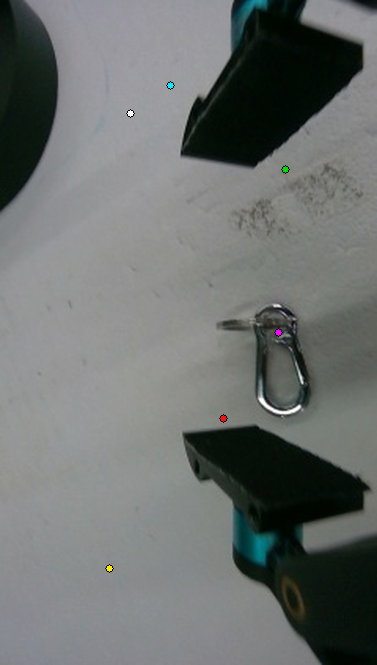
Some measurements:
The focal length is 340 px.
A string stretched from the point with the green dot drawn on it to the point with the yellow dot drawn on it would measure 21.6 cm.
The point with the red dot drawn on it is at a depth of 15.8 cm.
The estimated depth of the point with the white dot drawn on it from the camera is 17.9 cm.
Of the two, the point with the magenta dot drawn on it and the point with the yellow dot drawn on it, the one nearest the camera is the point with the magenta dot drawn on it.
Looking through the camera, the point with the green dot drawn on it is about 15.1 cm away.
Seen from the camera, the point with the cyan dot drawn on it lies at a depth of 17.2 cm.
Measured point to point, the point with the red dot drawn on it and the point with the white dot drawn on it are 16.3 cm apart.
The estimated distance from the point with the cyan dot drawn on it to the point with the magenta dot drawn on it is 13.6 cm.
